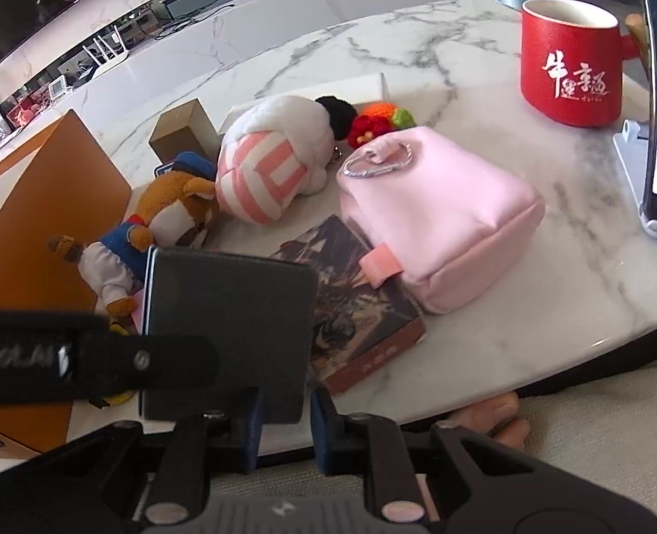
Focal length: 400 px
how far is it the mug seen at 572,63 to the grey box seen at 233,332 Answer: around 0.280 m
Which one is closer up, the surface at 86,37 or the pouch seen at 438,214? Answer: the pouch seen at 438,214
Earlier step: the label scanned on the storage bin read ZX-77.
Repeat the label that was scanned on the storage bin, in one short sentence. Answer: The storage bin's label was ZX-77.
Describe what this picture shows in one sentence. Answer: A dark gripper reaches over a marble-patterned table holding a pink pouch, plush toys, boxes, a flat black item and a red mug.
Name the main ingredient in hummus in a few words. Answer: Chickpeas
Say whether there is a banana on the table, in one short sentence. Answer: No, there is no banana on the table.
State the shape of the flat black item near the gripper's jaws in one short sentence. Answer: It is roughly square with rounded corners.
